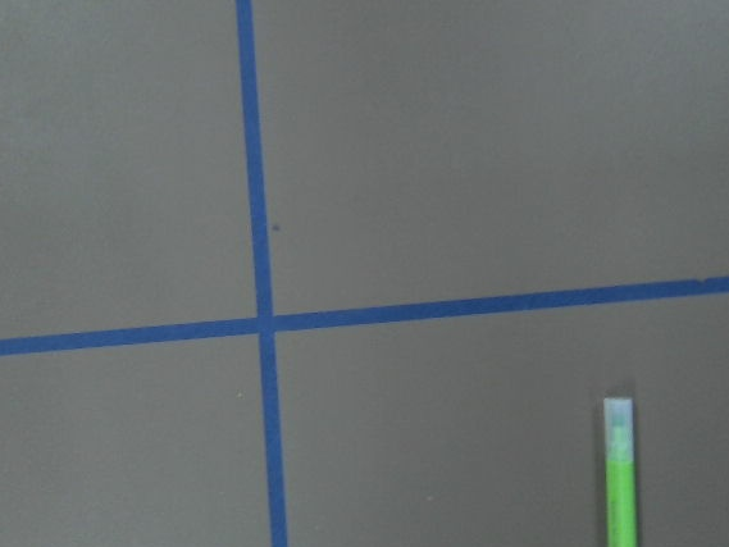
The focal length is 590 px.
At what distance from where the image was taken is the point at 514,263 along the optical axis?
0.367 metres

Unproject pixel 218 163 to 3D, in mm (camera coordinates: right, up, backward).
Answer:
(-92, 70, -379)

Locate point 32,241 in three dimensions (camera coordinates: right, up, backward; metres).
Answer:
(-0.210, 0.020, -0.382)

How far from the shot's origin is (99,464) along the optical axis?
0.374 metres

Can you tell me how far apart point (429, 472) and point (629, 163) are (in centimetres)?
22.8

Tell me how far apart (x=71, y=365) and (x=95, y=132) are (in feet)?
0.487

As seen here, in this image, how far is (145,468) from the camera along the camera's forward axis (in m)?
0.372

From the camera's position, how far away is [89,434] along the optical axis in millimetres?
375

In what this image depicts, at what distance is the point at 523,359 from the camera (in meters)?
0.364

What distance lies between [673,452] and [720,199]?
0.159 meters

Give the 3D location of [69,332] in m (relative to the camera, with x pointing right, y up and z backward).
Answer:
(-0.185, -0.037, -0.378)

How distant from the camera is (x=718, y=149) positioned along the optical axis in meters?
0.365

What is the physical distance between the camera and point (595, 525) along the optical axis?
0.358 m

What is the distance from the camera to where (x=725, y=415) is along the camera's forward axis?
1.170 ft

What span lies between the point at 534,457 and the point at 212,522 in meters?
0.203

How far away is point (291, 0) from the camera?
1.254 feet

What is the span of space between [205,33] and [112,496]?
297 millimetres

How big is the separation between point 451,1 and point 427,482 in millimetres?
302
